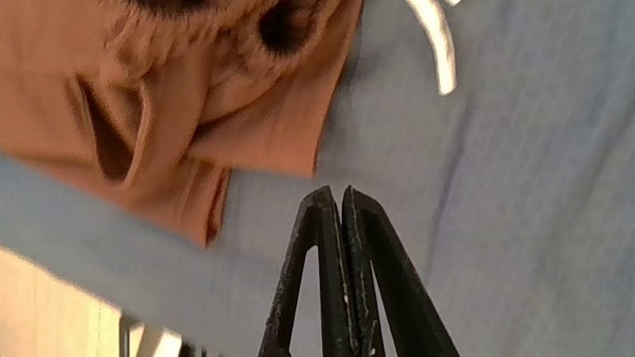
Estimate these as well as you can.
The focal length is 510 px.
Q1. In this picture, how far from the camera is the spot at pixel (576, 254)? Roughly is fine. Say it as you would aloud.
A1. nine inches

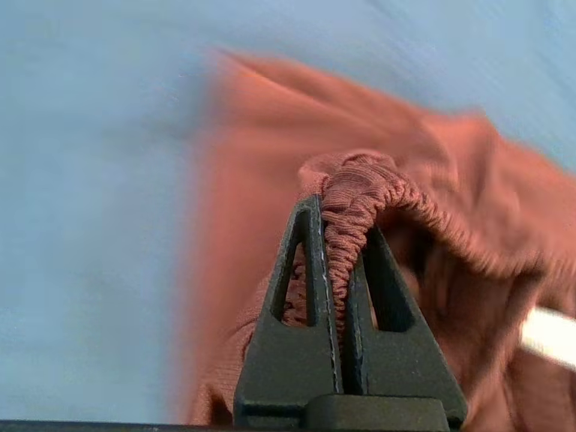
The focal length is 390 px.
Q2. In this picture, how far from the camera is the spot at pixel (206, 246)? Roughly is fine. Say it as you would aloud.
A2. eight inches

